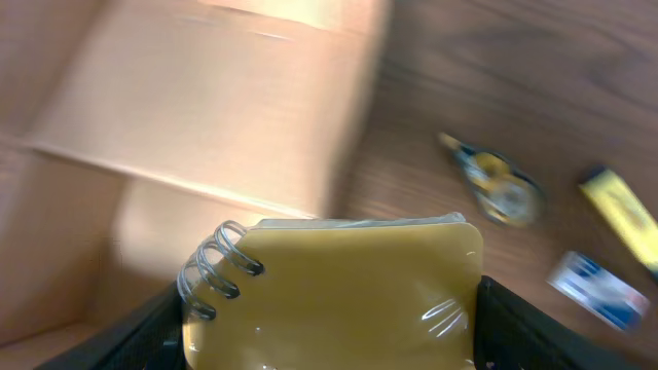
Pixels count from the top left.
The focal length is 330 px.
Q1. Give an estimate of the overall length of the correction tape dispenser. (Unit: mm)
A1. 99 mm

Q2. Is the correction tape dispenser more than 19 mm wide, edge to edge? True or false?
A2. true

Q3. Let me know the depth of the yellow spiral notebook. (Unit: mm)
A3. 79 mm

Q4. What depth would a depth sensor at the camera report for the yellow bar in mm?
A4. 260 mm

Q5. Could you figure out which of the correction tape dispenser and the lid is farther away?
A5. the correction tape dispenser

Q6. How far apart, point to point, are the correction tape dispenser at (497, 189) and the yellow spiral notebook at (339, 293) in mm?
A6. 235 mm

